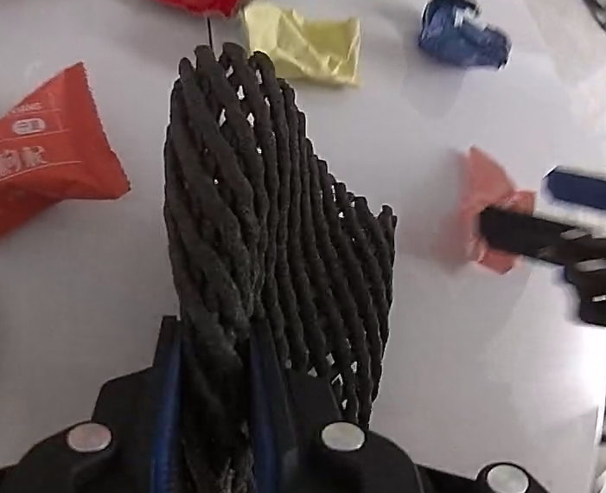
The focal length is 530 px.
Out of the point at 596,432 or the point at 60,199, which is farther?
the point at 596,432

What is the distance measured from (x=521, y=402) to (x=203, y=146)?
0.666 ft

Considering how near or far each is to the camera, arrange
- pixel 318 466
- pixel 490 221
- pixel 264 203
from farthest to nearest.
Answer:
pixel 490 221 > pixel 264 203 > pixel 318 466

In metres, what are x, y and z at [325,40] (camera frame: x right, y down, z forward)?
(0.012, -0.093, 0.231)

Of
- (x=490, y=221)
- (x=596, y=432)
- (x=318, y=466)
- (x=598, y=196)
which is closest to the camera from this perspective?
(x=318, y=466)

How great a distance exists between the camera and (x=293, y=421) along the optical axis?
86 millimetres

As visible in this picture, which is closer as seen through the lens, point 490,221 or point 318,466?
point 318,466

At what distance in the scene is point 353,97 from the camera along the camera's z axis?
24.9 centimetres

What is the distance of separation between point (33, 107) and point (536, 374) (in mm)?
257

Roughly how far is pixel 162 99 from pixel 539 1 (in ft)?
6.718

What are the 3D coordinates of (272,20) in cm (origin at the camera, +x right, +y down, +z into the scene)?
(-1.1, -9.5, 21.2)

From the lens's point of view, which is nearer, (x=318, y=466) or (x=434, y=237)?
(x=318, y=466)

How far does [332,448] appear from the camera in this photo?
77 millimetres

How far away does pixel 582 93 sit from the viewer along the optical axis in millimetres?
1678

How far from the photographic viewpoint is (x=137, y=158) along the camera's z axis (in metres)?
0.200

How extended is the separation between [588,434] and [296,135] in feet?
0.789

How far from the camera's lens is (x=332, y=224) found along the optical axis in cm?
14.6

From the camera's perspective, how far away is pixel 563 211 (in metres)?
0.284

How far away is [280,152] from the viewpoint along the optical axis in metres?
0.139

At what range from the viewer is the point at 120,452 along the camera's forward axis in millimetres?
74

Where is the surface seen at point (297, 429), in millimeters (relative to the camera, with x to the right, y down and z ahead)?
(0, 30, 84)

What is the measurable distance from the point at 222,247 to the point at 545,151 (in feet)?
0.820

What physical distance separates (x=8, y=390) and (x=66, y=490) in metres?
0.120
